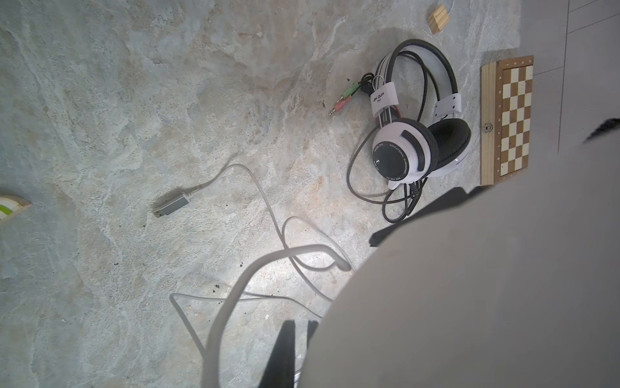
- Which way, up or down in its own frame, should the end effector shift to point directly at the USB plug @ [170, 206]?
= down
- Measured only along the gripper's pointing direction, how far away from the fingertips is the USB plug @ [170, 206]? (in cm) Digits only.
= 21.0
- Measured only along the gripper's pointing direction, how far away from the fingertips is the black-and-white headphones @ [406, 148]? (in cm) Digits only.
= 25.8
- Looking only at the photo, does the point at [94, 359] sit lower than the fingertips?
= yes
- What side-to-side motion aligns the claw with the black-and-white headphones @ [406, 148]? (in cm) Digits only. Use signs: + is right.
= 16.2
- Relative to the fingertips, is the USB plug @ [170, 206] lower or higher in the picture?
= higher
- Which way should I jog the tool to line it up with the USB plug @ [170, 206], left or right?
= left
